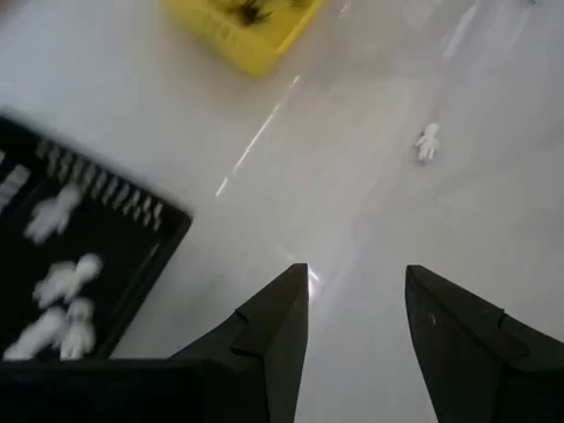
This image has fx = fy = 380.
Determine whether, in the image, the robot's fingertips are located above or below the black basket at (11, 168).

The robot's fingertips appear below the black basket at (11, 168) in the image.

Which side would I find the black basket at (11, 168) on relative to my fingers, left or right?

Should be left.

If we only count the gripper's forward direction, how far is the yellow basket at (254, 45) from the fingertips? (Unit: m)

Approx. 0.18 m.

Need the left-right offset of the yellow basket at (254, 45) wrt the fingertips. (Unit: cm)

6 cm to the left to line up with the yellow basket at (254, 45).

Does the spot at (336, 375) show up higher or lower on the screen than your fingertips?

The spot at (336, 375) is lower in the picture.

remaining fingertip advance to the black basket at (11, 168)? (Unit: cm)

11 cm or so.

